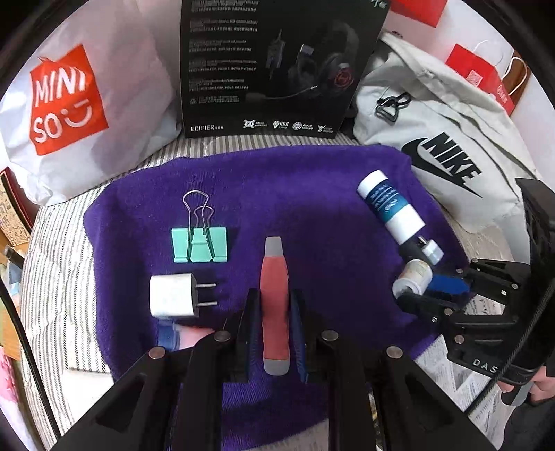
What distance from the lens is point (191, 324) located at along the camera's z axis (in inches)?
5.22

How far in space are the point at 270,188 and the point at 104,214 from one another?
15.2cm

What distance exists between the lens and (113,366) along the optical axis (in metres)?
0.08

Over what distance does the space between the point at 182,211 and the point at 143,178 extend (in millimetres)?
46

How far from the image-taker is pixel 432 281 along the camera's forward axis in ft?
0.50

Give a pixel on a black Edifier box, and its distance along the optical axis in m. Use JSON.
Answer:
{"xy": [277, 66], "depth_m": 0.169}

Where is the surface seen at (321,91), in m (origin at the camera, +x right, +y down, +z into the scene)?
(0.056, -0.180, 0.206)

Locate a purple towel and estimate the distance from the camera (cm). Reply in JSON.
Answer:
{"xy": [312, 194], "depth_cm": 20.8}

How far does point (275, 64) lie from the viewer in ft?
0.55

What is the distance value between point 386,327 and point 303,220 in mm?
121

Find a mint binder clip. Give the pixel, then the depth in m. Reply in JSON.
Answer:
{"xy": [199, 243], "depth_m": 0.149}

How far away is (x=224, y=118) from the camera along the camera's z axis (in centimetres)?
21.8

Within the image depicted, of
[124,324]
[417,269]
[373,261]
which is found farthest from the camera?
[373,261]

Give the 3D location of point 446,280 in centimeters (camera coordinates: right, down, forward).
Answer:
(15.3, 3.5, 14.1)

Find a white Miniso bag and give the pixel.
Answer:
(69, 103)

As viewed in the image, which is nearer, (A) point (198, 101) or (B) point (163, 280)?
(B) point (163, 280)

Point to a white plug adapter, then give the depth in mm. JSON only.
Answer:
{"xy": [173, 295], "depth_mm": 117}

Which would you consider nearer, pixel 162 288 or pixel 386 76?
pixel 162 288

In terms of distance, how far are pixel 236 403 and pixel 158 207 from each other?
16.3cm

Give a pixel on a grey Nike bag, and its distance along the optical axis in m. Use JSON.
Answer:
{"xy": [441, 138], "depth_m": 0.193}

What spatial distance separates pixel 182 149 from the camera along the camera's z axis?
0.723ft

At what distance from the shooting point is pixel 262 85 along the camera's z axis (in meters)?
0.19

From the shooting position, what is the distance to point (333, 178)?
22.0 cm
